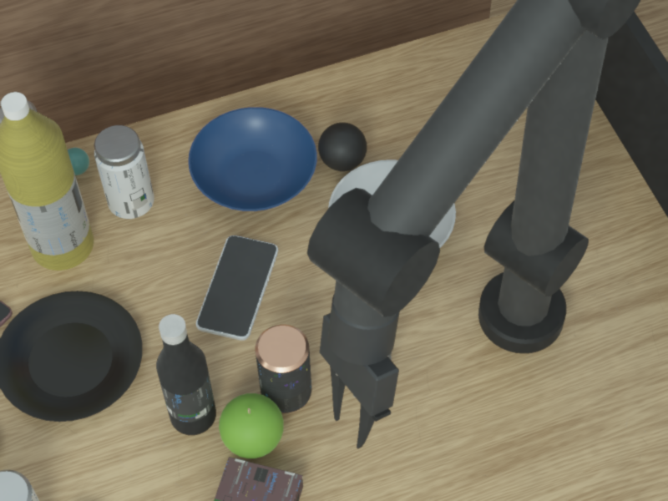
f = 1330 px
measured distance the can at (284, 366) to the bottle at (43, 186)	1.2 ft.
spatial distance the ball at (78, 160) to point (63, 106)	1.0 ft.
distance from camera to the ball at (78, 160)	6.2 ft.
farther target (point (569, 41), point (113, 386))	Point (113, 386).
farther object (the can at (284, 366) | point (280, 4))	Point (280, 4).
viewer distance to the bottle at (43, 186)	5.4 ft.
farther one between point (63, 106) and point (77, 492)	Point (63, 106).
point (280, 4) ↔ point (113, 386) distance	2.4 ft.
